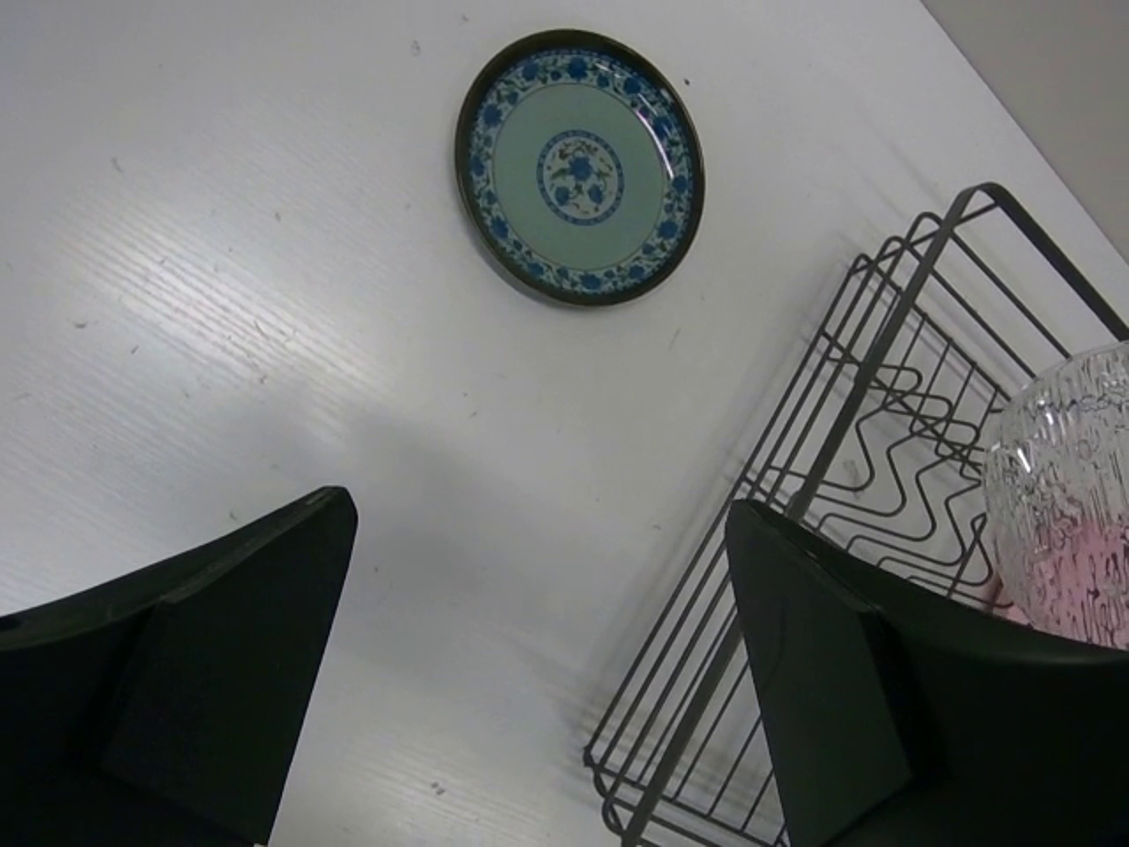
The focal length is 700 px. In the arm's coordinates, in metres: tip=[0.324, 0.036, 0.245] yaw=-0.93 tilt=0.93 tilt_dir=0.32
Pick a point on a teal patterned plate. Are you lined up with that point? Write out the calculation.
Teal patterned plate: at (581, 168)
Going straight down, the gripper lands at: (380, 453)
Gap right in the image ≈ 0.110 m
Gap up in the image ≈ 0.162 m
Image right, in the arm's axes = (cos(yaw), sin(yaw)) = (cos(-0.93), sin(-0.93)) = (0.598, -0.802)
Image up, in the arm's axes = (-sin(yaw), cos(yaw)) = (0.802, 0.598)
Move = gap right · image right + gap up · image up = 0.110 · (0.598, -0.802) + 0.162 · (0.802, 0.598) = (0.196, 0.009) m
New position = tip + move = (0.324, 0.036) + (0.196, 0.009) = (0.520, 0.045) m
Length of the move = √(0.196² + 0.009²) = 0.196 m
Lined up (within 0.02 m)? 0.196 ≥ 0.02, so no
